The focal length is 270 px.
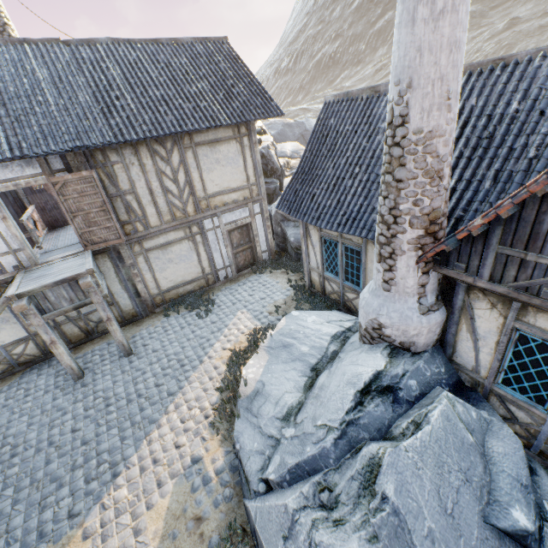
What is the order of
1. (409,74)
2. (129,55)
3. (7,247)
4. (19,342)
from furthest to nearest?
(129,55) > (19,342) > (7,247) > (409,74)

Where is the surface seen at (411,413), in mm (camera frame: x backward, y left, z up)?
(-4527, -2271, -2313)

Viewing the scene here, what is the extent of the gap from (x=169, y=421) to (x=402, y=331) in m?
5.56

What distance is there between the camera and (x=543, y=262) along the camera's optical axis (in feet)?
11.4

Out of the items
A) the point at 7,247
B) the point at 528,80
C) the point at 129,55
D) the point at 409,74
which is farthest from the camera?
the point at 129,55

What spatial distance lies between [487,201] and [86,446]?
9563 mm

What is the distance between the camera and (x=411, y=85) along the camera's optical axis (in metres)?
3.66

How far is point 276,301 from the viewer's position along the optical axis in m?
9.98

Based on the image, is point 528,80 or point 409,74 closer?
point 409,74

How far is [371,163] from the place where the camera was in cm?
689

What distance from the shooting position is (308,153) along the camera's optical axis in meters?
8.84

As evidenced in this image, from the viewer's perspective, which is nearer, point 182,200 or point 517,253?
point 517,253

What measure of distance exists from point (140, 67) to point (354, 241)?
9.12 meters

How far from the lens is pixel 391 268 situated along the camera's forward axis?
4.96 meters

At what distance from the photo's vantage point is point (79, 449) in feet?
20.2

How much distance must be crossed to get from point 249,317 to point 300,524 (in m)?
6.33

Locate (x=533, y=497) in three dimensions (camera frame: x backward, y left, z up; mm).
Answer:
(-3857, -3646, -3140)

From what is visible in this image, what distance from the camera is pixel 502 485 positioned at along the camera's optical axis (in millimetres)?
3861

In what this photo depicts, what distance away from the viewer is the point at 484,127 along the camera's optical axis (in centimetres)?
508

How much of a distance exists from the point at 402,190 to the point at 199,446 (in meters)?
6.30

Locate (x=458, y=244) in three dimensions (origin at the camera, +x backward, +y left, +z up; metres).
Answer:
(-4.21, -2.84, 0.45)

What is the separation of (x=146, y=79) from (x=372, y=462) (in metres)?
11.8

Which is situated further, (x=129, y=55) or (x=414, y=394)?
(x=129, y=55)
